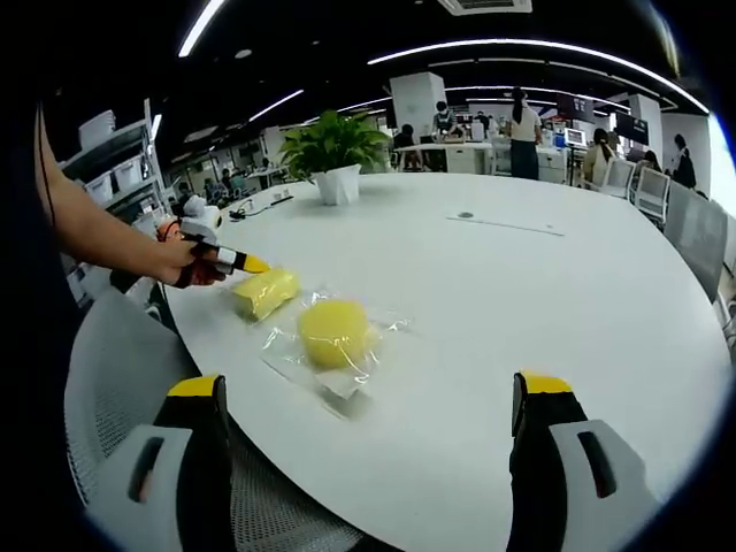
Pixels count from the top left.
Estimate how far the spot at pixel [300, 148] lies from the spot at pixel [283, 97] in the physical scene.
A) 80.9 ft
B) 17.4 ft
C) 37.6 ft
B
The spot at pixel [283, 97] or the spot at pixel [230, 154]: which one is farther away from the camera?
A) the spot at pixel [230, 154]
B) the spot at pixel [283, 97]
A
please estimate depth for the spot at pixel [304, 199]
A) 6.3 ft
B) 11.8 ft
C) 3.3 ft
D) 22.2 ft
C
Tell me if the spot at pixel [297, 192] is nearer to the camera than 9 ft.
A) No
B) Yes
B
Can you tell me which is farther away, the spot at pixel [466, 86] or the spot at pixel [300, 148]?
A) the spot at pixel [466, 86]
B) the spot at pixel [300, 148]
A
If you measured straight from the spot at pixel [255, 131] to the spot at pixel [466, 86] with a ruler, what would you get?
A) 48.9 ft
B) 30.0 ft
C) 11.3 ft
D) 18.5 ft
D
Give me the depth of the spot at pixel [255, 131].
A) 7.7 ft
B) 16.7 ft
B
